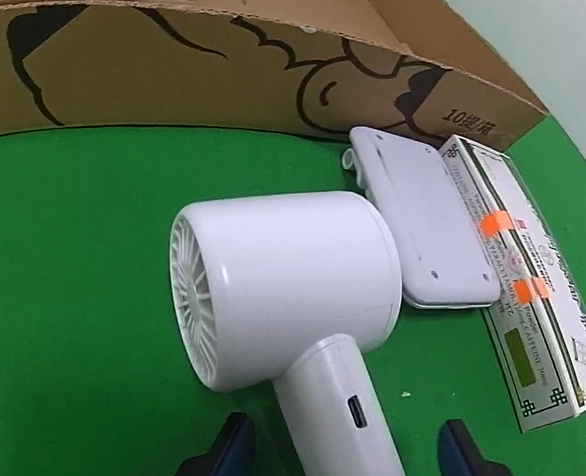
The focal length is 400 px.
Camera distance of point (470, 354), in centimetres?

Around 17.7 centimetres.

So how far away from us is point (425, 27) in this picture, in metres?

I'd estimate 0.345 metres.

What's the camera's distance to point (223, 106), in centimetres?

About 18.0 centimetres from the camera.

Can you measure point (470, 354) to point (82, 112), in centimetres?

Best guess: 21.9 centimetres.

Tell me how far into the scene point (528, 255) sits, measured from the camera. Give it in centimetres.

It's about 18.4 centimetres away.

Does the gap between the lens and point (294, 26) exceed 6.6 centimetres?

Yes

